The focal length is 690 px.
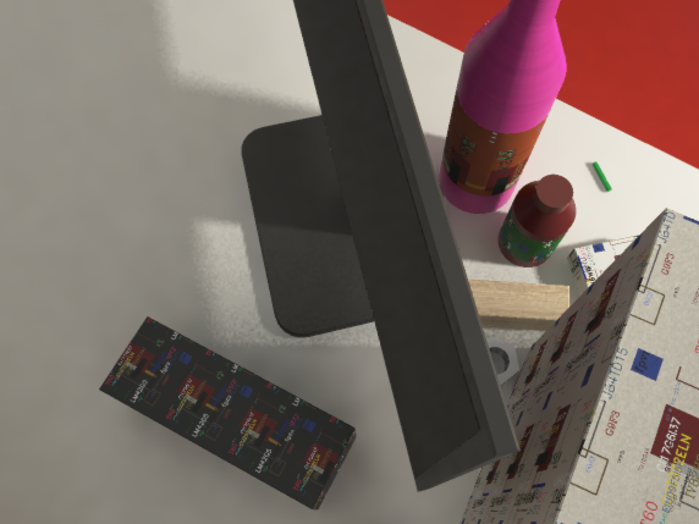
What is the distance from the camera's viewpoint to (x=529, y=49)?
458mm

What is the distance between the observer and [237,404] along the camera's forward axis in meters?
0.539

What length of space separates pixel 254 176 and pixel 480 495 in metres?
0.359

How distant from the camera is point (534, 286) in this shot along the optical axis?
1.967 ft

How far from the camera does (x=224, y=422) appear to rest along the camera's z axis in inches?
21.07

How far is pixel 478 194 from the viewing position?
2.057ft

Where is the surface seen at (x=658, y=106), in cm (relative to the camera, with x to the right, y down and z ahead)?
(76.1, -38.3, 167.5)

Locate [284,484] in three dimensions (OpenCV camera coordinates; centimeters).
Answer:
(-4.9, 16.7, 51.8)

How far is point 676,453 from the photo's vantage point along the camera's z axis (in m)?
0.293

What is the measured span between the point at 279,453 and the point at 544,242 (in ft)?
0.920

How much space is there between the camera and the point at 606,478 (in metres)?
0.290

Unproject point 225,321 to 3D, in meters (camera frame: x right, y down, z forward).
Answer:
(-0.113, 0.055, 0.635)

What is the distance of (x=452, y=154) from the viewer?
1.964 feet

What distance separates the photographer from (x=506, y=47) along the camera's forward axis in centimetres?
46.3
